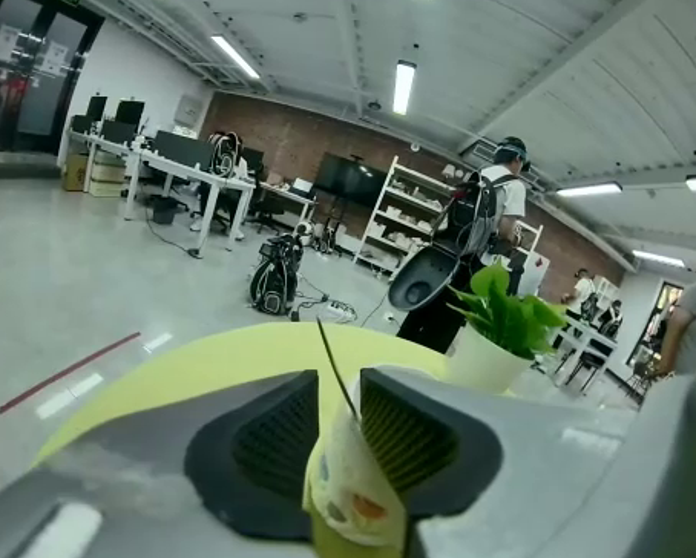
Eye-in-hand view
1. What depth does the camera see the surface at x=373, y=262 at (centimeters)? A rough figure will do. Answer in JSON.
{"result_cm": 395}
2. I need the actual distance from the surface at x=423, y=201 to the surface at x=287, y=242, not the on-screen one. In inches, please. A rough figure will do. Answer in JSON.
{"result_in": 106}
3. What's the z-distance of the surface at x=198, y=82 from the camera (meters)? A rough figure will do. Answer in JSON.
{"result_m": 3.36}
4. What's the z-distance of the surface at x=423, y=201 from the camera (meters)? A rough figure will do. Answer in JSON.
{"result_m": 3.75}
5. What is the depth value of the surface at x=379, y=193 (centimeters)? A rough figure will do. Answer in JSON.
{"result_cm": 394}
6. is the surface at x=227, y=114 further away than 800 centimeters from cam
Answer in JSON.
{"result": false}
